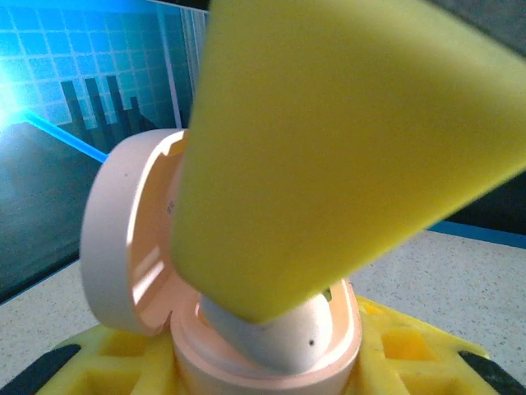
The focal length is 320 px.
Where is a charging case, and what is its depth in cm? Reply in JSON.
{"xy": [152, 310], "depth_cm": 6.0}
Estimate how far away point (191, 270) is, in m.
0.04
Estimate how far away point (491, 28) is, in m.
0.02
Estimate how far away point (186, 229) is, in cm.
3.5
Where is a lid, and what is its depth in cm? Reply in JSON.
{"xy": [126, 267], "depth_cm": 4.7}
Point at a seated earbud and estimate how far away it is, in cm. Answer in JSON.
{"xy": [288, 345], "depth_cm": 5.2}
